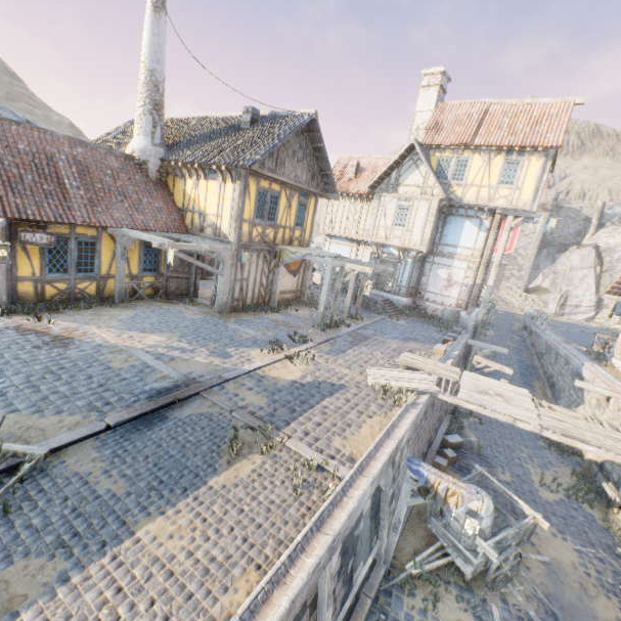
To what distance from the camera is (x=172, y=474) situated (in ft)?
17.3

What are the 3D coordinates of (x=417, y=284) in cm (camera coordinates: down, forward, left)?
(-164, 2083, -682)

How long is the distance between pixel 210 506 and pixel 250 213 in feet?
36.7

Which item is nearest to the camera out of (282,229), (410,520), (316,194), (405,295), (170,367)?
(170,367)

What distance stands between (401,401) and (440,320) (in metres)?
11.6

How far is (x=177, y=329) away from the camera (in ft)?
36.9

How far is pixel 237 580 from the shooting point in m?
3.93

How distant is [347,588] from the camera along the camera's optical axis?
605 cm

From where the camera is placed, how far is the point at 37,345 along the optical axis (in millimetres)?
8475

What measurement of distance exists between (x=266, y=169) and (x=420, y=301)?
1262cm

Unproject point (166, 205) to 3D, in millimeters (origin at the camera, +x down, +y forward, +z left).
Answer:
(-4645, 14322, 6353)

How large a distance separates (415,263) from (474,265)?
3236 millimetres

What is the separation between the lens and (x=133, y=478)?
506 cm

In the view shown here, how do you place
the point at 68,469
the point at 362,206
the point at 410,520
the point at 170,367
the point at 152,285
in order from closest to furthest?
the point at 68,469
the point at 170,367
the point at 410,520
the point at 152,285
the point at 362,206

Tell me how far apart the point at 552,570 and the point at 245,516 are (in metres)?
9.03

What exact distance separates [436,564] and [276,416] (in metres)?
5.12

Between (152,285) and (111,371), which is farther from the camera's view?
(152,285)

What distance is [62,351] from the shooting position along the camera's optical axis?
840cm

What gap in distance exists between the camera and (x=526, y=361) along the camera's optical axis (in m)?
22.7

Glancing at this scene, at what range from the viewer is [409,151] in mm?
19298

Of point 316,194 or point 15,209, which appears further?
point 316,194

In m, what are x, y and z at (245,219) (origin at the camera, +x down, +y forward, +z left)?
(-3.75, 13.38, 2.69)
